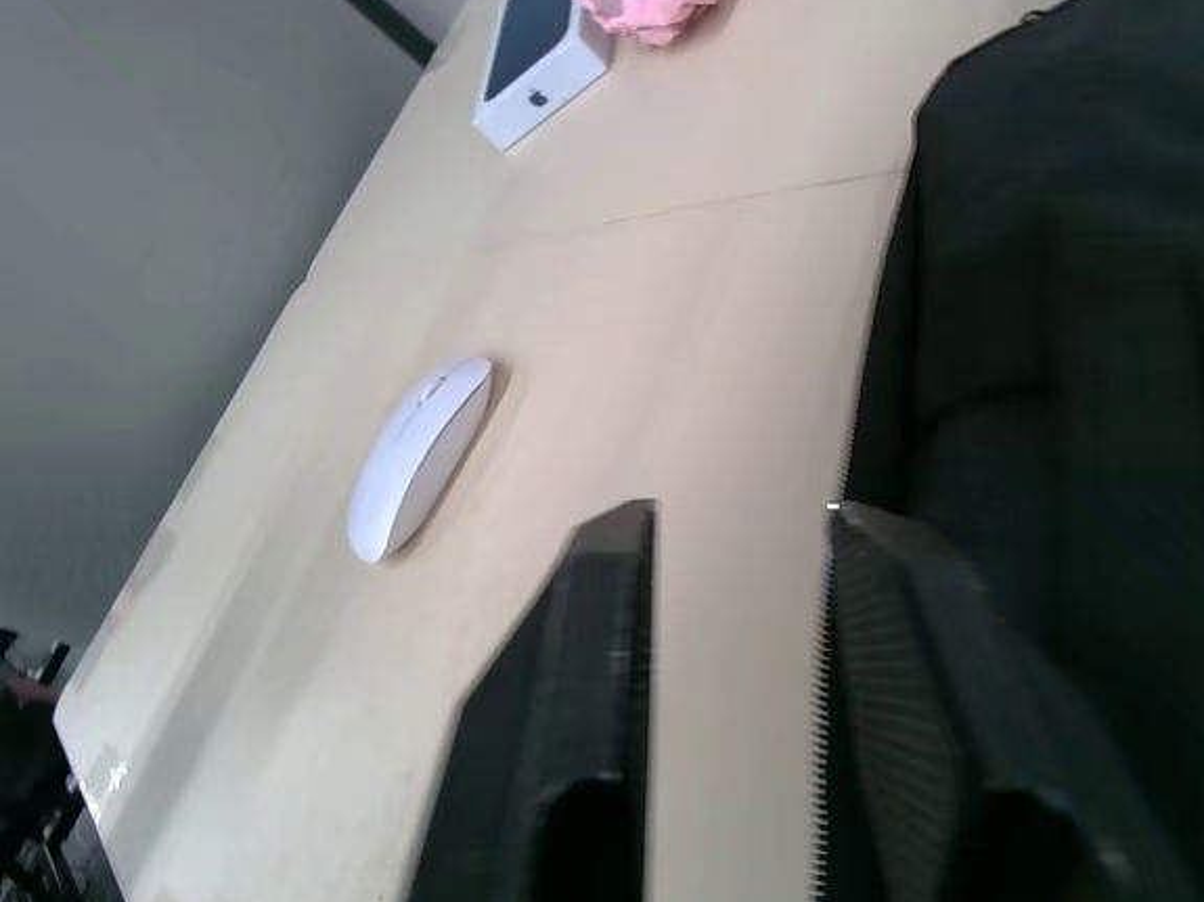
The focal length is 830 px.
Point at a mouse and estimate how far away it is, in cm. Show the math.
Pixel: (419, 459)
Edge pixels: (356, 554), (476, 355)
Size in pixels = sqrt((476 - 356)**2 + (554 - 355)**2) = 232 px
Physical size ~ 10.9 cm
Depth = focal length * physical size / size in pixels = 830 * 10.9 / 232 = 39.0 cm
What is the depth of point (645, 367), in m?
0.314
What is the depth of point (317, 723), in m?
0.348
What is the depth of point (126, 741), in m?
0.482
